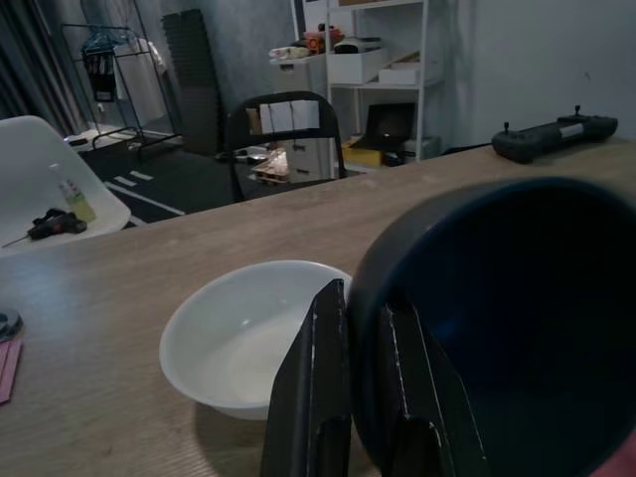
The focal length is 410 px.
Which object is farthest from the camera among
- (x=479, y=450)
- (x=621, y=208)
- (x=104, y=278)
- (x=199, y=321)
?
(x=104, y=278)

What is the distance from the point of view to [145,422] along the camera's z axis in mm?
288

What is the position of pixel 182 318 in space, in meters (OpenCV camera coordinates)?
(-0.106, 0.059, 0.316)

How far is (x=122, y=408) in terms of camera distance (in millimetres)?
301

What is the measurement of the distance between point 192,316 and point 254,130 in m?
1.189

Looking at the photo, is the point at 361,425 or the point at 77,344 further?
the point at 77,344

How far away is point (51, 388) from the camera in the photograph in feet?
1.084

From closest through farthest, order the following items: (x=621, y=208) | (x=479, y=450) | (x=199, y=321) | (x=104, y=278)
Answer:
(x=479, y=450) → (x=621, y=208) → (x=199, y=321) → (x=104, y=278)

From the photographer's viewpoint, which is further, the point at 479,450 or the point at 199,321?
the point at 199,321

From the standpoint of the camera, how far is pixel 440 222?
7.4cm

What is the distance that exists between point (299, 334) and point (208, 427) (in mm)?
244

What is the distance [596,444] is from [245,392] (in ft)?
0.778

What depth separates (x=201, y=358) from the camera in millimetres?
304

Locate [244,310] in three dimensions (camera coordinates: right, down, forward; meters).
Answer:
(-0.064, 0.059, 0.349)

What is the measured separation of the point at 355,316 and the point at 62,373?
362 mm

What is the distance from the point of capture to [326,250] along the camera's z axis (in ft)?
1.543

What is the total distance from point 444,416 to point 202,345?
0.931ft

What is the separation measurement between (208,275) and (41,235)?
1.219 m

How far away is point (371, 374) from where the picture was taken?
0.074m

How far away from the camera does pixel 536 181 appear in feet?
0.241

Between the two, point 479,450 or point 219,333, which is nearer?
point 479,450

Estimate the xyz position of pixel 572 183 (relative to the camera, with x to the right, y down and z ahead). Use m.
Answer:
(0.047, -0.011, 0.076)

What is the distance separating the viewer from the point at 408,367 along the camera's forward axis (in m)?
0.062
